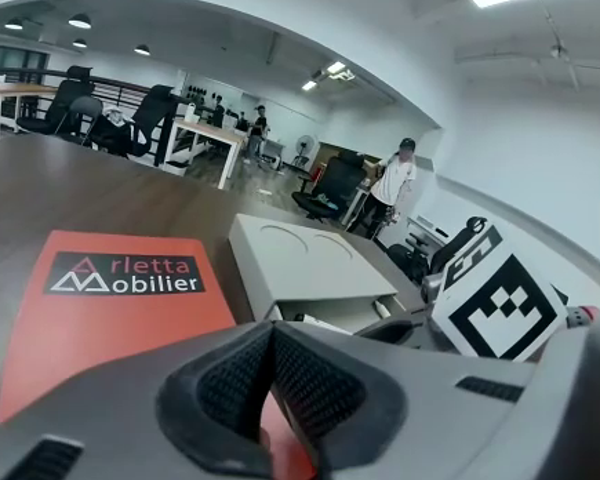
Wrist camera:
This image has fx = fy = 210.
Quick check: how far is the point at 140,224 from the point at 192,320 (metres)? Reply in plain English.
The Euclidean distance from the point at 140,224 to the point at 192,320 measures 0.212 m.

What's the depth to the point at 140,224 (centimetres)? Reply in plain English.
The point at 140,224 has a depth from the camera of 25.9 cm.

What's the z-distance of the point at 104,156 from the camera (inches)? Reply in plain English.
From the viewpoint of this photo, the point at 104,156 is 14.4 in away.

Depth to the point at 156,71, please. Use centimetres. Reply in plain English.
From the viewpoint of this photo, the point at 156,71 is 338.5 cm away.

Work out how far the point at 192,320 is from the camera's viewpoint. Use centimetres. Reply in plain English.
The distance between the lens and the point at 192,320 is 14.6 cm.

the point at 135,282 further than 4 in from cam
Yep.

